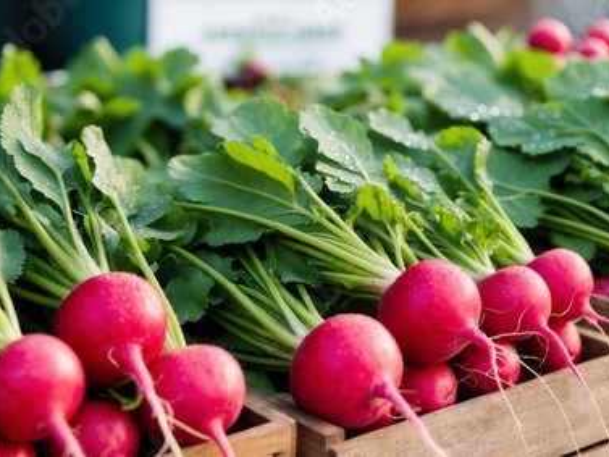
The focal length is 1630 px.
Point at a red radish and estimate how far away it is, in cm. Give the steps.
Location: (519, 307)
Opposite edges: (491, 273), (585, 385)
Size in the image = sqrt((585 - 491)^2 + (385 - 273)^2) = 146 px
Real size ≈ 6.6 cm
Depth = focal length * real size / size in the image = 1630 * 6.6 / 146 = 73.7 cm
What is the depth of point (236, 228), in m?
0.763
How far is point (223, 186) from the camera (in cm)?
78.1
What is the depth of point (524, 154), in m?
0.917
